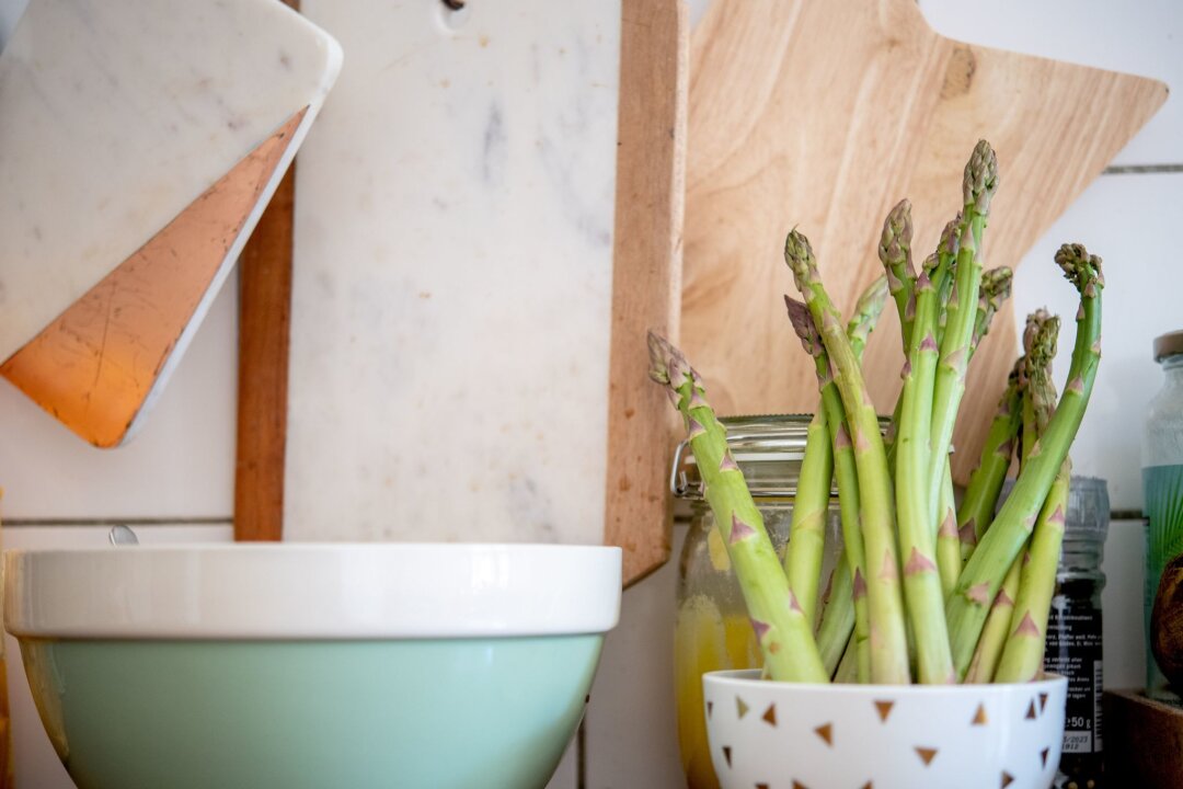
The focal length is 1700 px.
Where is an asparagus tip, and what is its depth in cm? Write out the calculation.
Pixel: (980, 178)
Opposite edges: (977, 213), (985, 139)
Span in the image = √((985 − 977)² + (213 − 139)²) = 74 px
True span ≈ 2.6 cm
Depth = focal length × true span / span in the image = 1700 × 2.6 / 74 = 59.7 cm
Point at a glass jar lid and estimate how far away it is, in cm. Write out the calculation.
Pixel: (753, 455)
Opposite edges: (669, 477), (804, 443)
Span in the image = √((804 − 669)² + (477 − 443)²) = 139 px
True span ≈ 5.3 cm
Depth = focal length × true span / span in the image = 1700 × 5.3 / 139 = 64.8 cm
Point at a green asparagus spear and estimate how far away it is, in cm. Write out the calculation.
Pixel: (866, 472)
Opposite edges: (795, 231), (905, 682)
Span in the image = √((905 − 795)² + (682 − 231)²) = 464 px
True span ≈ 15.3 cm
Depth = focal length × true span / span in the image = 1700 × 15.3 / 464 = 56.1 cm
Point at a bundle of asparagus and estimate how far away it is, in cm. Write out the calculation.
Pixel: (904, 477)
Opposite edges: (861, 681), (985, 140)
Span in the image = √((985 − 861)² + (681 − 140)²) = 555 px
True span ≈ 18.5 cm
Depth = focal length × true span / span in the image = 1700 × 18.5 / 555 = 56.7 cm
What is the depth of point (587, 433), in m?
0.684
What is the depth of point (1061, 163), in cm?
69.1
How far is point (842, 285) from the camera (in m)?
0.694
